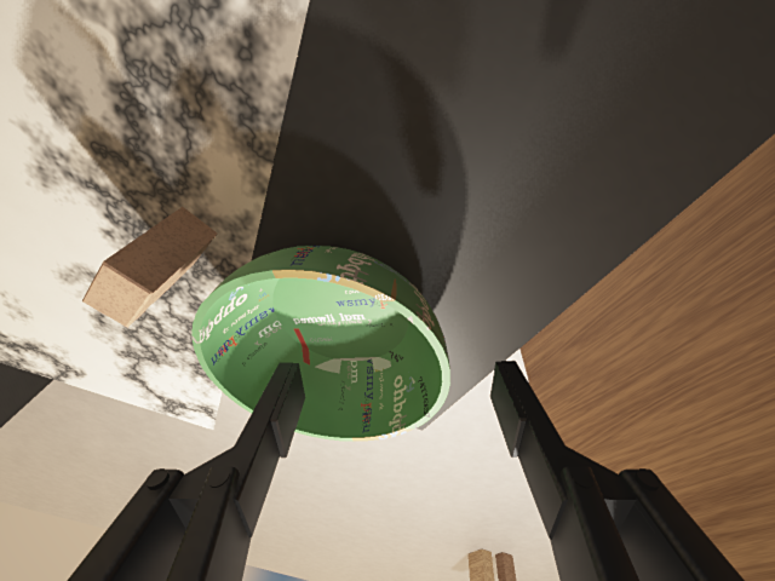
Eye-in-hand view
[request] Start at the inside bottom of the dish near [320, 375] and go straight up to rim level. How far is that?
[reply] 44 mm.
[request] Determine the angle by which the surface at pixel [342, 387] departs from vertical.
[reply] 31°.
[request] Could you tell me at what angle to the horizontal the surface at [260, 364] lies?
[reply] 68°.
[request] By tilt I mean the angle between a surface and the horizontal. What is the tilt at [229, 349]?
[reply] 77°.
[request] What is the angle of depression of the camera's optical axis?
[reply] 52°.
